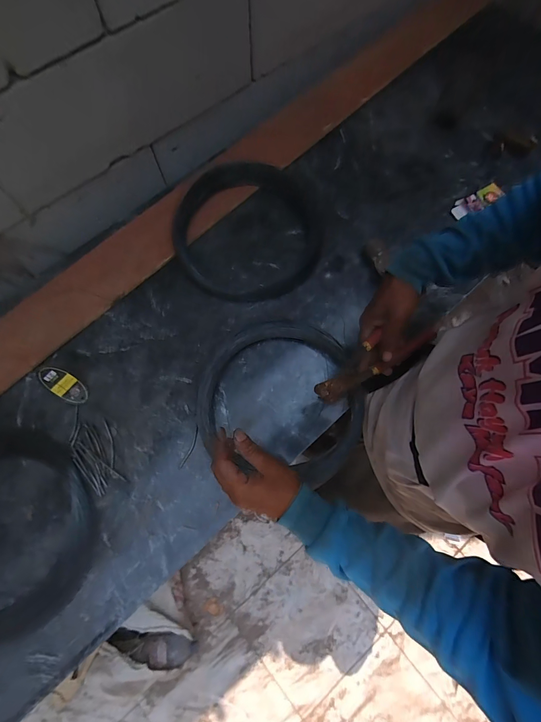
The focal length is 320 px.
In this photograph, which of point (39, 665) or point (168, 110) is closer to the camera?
point (39, 665)

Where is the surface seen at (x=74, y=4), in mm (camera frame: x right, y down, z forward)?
(-291, -529, 480)

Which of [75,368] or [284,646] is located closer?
[75,368]

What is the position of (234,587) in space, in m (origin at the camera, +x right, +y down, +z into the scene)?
(-0.131, 0.831, 1.188)

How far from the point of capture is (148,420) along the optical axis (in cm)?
58.5

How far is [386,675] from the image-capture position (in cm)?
112.8

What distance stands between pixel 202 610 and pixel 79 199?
1.352 m

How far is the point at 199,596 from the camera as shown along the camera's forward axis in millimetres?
1176

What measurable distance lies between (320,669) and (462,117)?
1.676m

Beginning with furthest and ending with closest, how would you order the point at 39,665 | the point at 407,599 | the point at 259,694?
the point at 259,694, the point at 39,665, the point at 407,599

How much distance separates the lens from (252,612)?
45.92 inches

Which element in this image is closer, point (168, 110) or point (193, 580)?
point (168, 110)

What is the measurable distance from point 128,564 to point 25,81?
0.772m

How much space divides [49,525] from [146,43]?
2.754 feet

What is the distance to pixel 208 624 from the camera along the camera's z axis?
3.800 feet

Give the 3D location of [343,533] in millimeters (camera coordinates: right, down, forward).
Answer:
(81, 192, 360)

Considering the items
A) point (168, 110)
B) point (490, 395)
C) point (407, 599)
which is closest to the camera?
point (490, 395)

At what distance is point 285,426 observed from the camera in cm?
58.2

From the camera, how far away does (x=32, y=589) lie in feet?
1.722

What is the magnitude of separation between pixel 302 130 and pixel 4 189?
25.61 inches

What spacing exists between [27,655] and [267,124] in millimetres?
1114

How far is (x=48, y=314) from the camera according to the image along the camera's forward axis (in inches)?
24.32

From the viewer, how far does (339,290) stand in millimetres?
652
